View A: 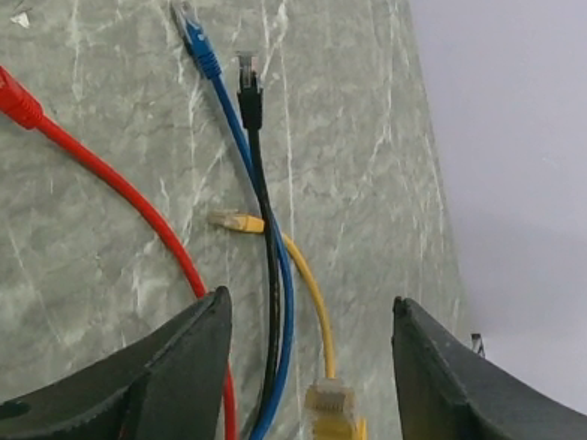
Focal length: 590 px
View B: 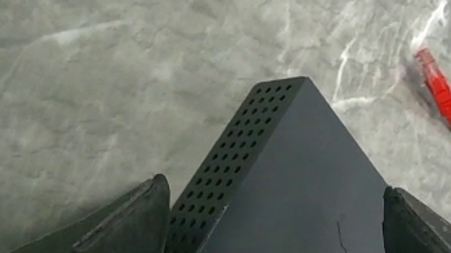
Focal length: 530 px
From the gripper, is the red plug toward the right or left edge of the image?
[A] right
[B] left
[A]
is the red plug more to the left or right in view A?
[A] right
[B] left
[B]
